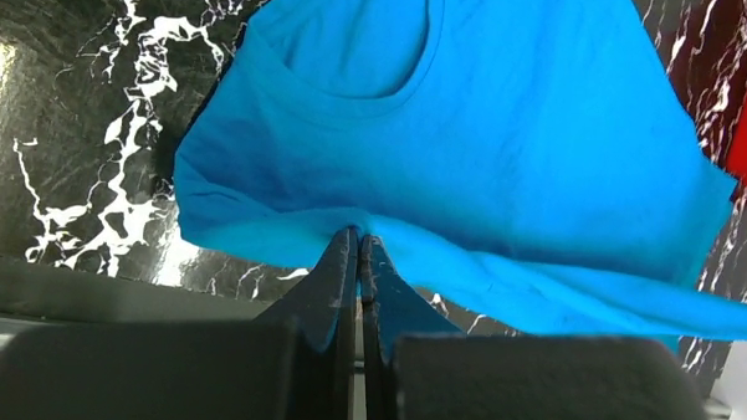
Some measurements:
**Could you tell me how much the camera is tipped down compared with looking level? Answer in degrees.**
roughly 57°

